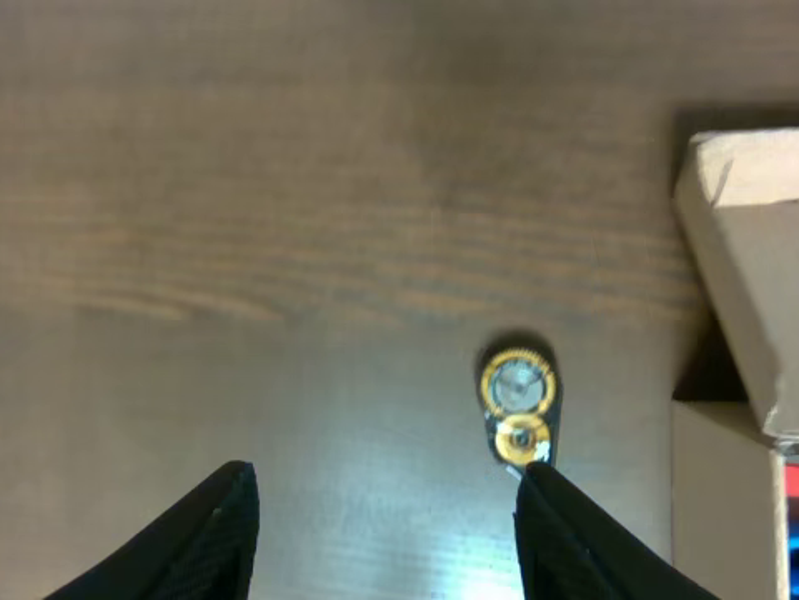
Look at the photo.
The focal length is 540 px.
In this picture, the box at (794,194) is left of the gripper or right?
right
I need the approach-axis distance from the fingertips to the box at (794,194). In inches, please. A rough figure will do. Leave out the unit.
8
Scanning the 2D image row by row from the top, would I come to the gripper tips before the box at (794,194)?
no
